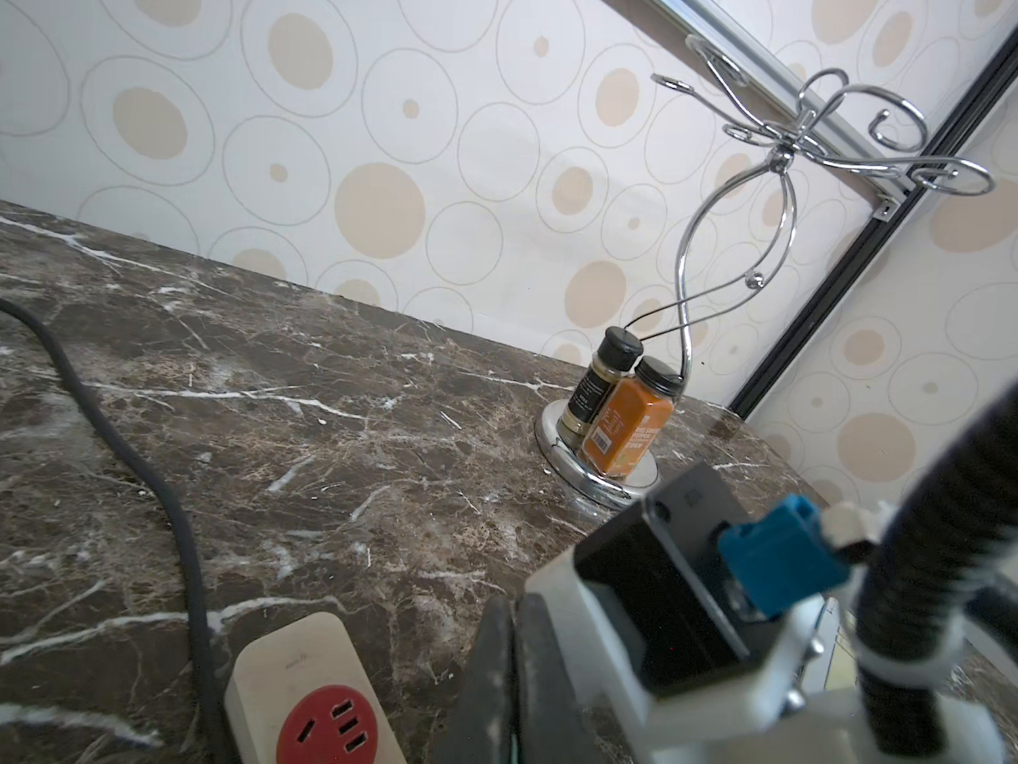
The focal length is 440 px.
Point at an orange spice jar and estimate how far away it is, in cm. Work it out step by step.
Position in the image: (637, 410)
Opposite edges: (596, 470), (667, 365)
Size in the image = √((667 - 596)² + (470 - 365)²) = 127 px
Actual size ≈ 11.3 cm
Depth = focal length × actual size / size in the image = 440 × 11.3 / 127 = 39.1 cm
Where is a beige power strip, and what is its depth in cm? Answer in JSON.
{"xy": [300, 662], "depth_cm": 18.8}
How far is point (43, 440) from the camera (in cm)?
24.3
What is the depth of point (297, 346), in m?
0.410
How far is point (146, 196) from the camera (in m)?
0.451
